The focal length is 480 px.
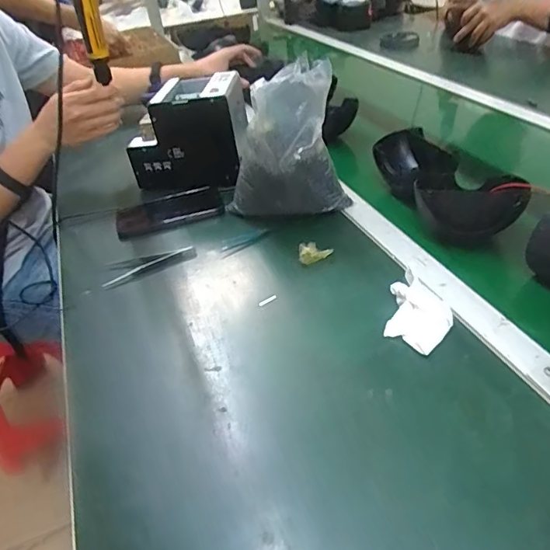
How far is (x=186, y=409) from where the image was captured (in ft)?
1.469

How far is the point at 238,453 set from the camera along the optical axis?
405 millimetres

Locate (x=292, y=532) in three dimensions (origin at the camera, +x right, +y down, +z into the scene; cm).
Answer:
(1.3, 18.7, 35.0)

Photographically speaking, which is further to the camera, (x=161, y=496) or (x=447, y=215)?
(x=447, y=215)

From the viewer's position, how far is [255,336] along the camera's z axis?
50.8cm

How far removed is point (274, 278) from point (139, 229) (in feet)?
0.803

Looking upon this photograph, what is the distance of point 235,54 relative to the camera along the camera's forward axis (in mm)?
1053

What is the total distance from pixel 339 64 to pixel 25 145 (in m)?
1.319

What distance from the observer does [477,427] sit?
0.405 metres

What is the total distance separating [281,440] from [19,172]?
689 mm

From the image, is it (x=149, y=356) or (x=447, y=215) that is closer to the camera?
(x=149, y=356)

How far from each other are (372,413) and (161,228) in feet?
1.387

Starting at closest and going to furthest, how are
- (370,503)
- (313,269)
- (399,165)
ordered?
(370,503), (313,269), (399,165)

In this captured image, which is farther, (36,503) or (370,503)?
(36,503)

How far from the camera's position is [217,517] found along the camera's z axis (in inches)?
14.39

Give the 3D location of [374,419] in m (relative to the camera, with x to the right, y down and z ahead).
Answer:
(0.086, 0.124, 0.414)

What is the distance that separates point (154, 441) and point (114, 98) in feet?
1.973

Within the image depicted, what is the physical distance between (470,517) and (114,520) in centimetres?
26.7

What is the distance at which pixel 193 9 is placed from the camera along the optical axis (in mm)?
2019

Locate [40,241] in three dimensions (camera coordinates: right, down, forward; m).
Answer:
(-0.493, -0.071, 1.012)

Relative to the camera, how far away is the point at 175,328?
0.537 m

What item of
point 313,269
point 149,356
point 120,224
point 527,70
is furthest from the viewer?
point 527,70

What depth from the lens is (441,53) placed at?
136.3cm
